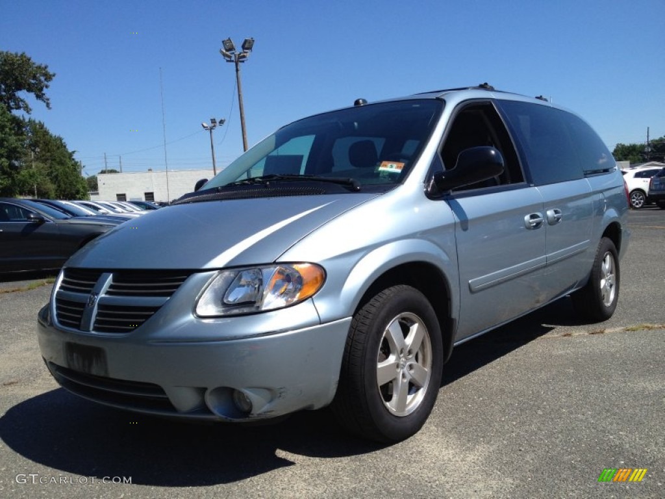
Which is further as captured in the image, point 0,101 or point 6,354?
point 0,101

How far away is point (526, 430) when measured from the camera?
305 centimetres

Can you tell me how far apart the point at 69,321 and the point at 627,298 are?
5381mm

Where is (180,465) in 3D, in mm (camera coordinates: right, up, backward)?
(-690, -978, -2799)

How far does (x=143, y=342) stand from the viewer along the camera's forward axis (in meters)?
2.49

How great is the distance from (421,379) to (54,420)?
2.03m

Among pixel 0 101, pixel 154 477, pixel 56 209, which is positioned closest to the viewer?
pixel 154 477

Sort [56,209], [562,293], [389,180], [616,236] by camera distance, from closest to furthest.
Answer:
[389,180] < [562,293] < [616,236] < [56,209]

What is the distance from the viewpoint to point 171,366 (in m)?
2.45

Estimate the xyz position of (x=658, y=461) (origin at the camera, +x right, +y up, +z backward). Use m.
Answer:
(1.40, -0.91, -2.66)

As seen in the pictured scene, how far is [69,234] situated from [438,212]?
337 inches

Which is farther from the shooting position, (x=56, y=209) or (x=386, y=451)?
(x=56, y=209)

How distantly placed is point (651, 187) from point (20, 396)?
74.5 ft

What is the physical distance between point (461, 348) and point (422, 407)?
176 cm

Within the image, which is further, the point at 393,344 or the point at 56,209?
the point at 56,209

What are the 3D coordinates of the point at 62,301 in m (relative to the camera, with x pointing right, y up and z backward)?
(-1.30, -0.25, -2.96)

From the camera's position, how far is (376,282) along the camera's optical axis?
2.89m

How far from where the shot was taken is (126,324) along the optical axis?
2.57 m

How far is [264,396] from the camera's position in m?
2.46

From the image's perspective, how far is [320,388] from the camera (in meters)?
2.56

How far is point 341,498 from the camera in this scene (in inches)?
96.3

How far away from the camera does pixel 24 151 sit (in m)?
44.8

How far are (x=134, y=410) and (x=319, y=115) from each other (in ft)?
8.41
